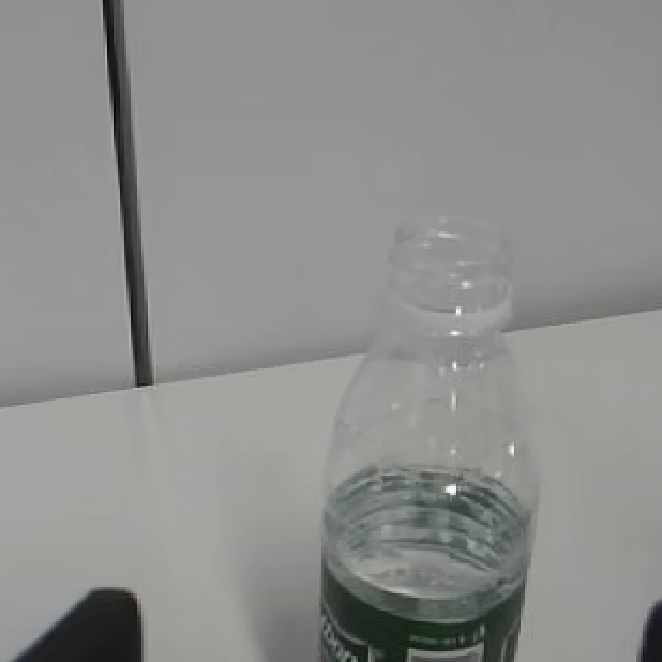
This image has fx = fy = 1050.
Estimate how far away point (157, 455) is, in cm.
47.5
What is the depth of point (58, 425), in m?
0.49
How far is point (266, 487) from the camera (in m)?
0.46
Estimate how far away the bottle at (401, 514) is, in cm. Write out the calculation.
Actual size ~ 5.7 cm
Endpoints: (324, 510), (534, 522)
Apparent size = sqrt((534 - 324)**2 + (522 - 510)**2) = 210 px
Distance from the camera = focal length * actual size / apparent size = 1050 * 5.7 / 210 = 28.5 cm
